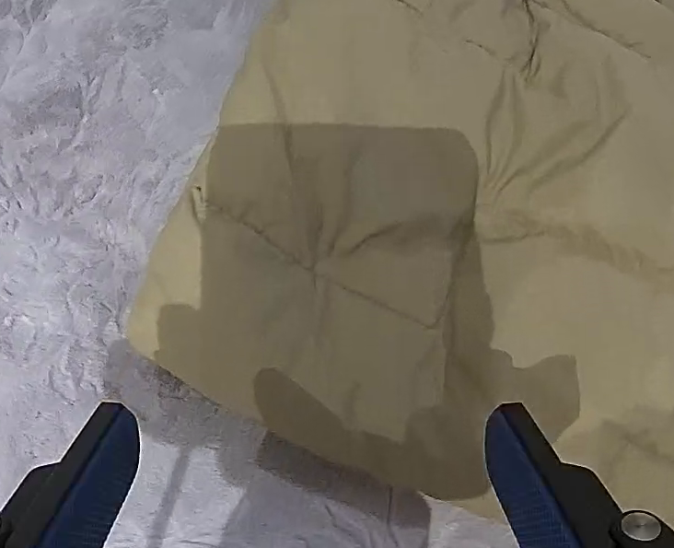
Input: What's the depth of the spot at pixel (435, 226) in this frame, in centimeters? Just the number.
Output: 21.4
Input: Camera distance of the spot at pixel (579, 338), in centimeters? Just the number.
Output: 20.9
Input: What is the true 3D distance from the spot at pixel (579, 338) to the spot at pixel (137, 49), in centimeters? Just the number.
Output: 24.2
